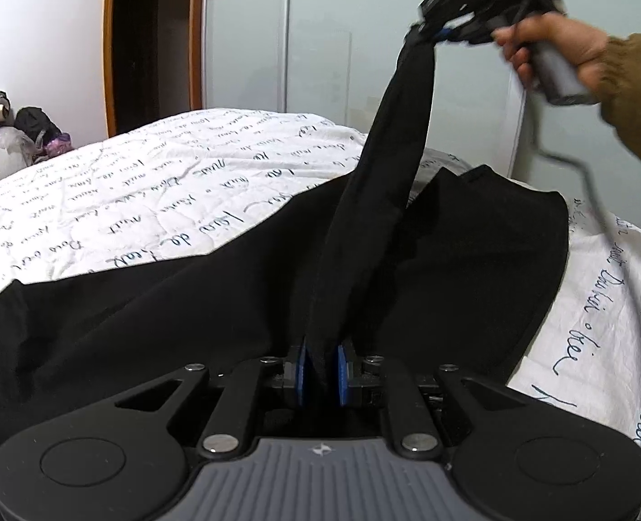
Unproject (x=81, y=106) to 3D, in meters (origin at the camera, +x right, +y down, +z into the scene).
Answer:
(-1.812, -1.158, 1.882)

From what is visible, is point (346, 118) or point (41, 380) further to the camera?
point (346, 118)

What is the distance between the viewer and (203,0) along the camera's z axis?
1259 mm

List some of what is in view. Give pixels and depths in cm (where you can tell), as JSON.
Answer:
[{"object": "pale wardrobe", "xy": [315, 42], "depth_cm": 84.6}, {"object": "white script-printed cover", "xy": [143, 178], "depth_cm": 37.4}, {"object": "dark doorway", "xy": [152, 42], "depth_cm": 284.0}, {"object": "cable", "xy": [569, 160]}]

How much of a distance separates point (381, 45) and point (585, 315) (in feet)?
2.549

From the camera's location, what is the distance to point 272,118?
59.8 cm

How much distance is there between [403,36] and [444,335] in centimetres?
76.2

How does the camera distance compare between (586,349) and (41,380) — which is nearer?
(41,380)

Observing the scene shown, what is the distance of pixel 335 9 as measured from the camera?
2.446ft

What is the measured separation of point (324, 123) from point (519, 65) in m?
0.386

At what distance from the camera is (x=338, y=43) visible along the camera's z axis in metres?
0.793

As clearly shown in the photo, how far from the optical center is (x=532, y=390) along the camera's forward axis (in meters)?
0.135

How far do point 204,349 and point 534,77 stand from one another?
12.53 inches

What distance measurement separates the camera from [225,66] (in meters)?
1.281

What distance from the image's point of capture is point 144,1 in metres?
2.288

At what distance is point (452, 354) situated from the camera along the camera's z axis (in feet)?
0.488

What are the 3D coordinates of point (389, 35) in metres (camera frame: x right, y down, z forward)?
(0.167, -0.545, 0.678)

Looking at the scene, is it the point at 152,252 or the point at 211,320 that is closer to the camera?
the point at 211,320
